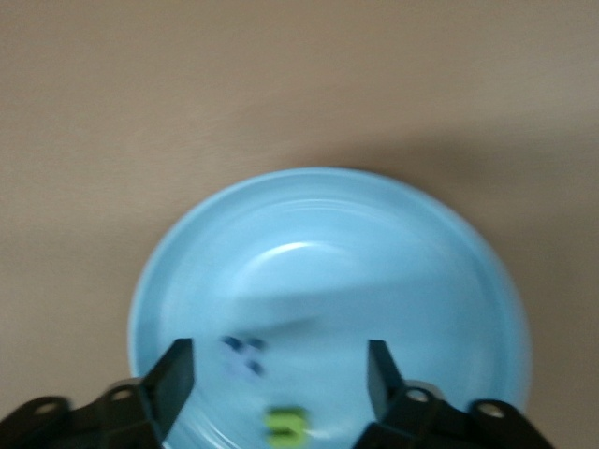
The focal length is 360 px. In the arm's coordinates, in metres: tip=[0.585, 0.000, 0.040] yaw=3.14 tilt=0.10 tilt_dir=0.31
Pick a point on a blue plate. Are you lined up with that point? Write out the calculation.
Blue plate: pixel (300, 266)
Where the gripper would land: (291, 330)
Offset right in the image ≈ 0.006 m
Offset up in the image ≈ 0.037 m
Image right, in the arm's axes = (cos(yaw), sin(yaw)) = (cos(3.14), sin(3.14)) = (-1.000, 0.002)
Image up, in the arm's axes = (-sin(yaw), cos(yaw)) = (-0.002, -1.000)
Move = offset right · image right + offset up · image up = 0.006 · (-1.000, 0.002) + 0.037 · (-0.002, -1.000) = (-0.006, -0.037) m
New position = tip + move = (0.585, 0.000) + (-0.006, -0.037) = (0.579, -0.037) m
Length of the move = √((-0.006)² + (-0.037)²) = 0.037 m
Lined up (within 0.02 m)? 0.037 ≥ 0.02, so no
